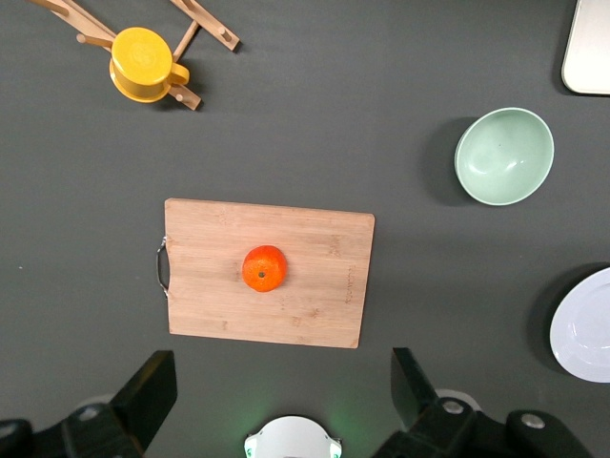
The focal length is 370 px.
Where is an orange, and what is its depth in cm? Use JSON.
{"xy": [265, 266], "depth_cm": 54.6}
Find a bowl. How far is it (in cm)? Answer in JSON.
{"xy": [505, 152], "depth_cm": 55.2}
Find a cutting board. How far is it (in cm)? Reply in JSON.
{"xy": [315, 309], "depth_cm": 62.5}
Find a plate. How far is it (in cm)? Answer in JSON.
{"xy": [581, 320], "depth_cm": 62.1}
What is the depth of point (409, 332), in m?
0.647
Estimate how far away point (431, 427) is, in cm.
9.5
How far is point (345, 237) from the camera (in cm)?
58.8
